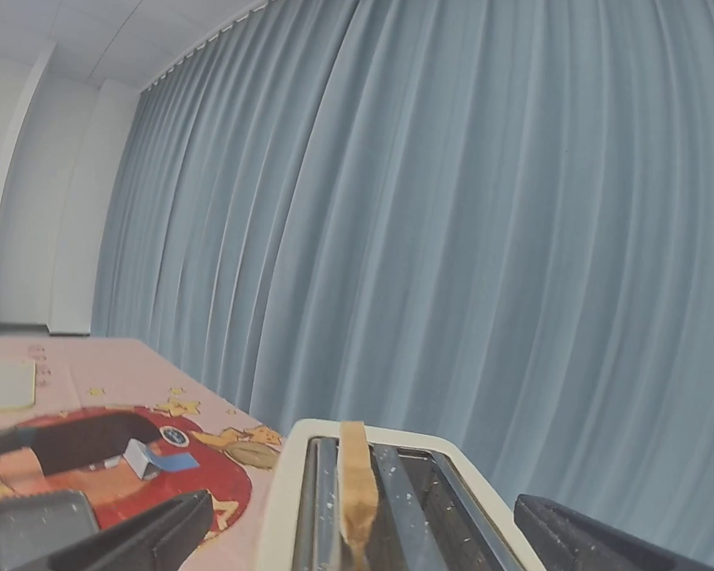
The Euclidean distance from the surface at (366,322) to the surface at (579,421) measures 0.67 metres.
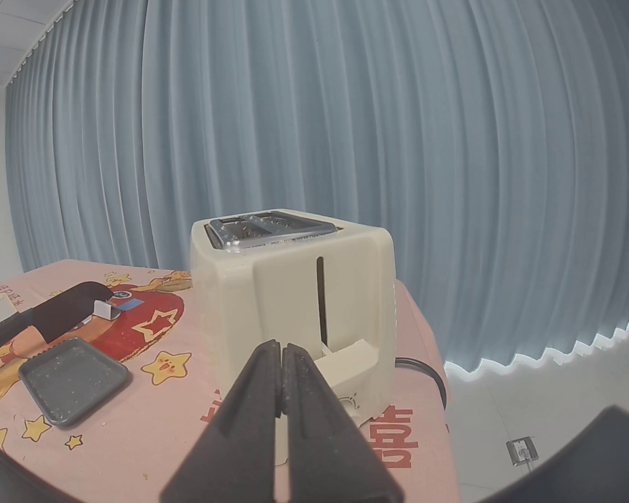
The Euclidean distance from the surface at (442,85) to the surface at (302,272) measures 1.01 metres.
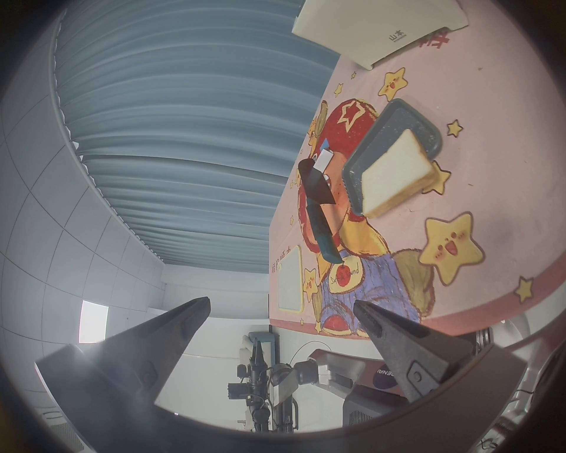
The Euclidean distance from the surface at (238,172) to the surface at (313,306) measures 1.14 metres.
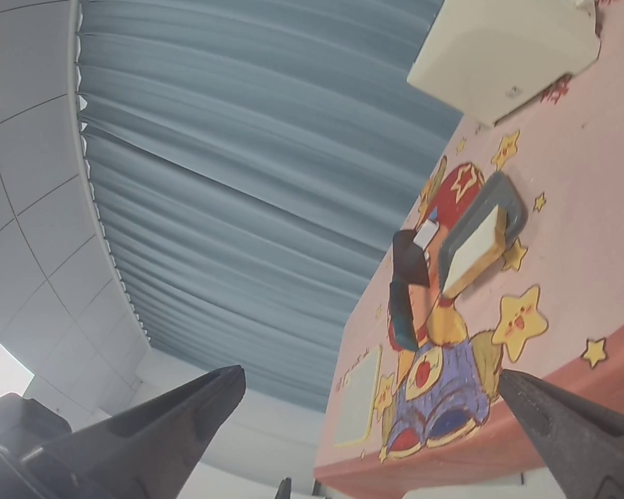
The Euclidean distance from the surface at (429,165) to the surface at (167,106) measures 1.34 metres.
